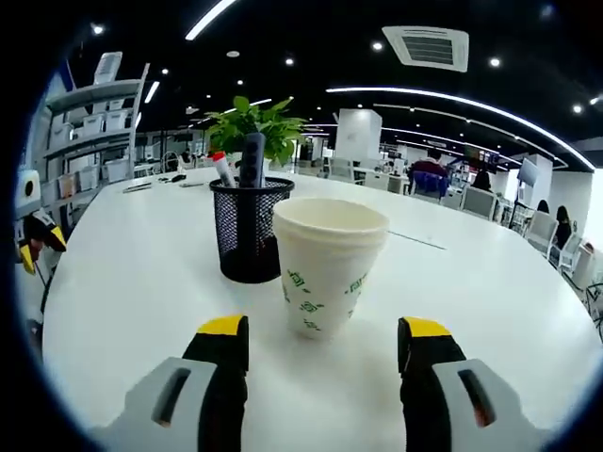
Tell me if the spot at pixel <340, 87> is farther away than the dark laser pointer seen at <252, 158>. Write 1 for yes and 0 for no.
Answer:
1
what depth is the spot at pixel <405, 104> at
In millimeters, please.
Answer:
approx. 3923 mm
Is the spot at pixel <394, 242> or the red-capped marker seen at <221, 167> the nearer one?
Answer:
the red-capped marker seen at <221, 167>
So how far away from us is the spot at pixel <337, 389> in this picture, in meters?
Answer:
approx. 0.098 m
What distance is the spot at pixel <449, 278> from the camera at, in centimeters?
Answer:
approx. 23.5 cm
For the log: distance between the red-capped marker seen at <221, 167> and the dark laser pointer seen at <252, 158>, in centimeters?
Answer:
approx. 3.5 cm
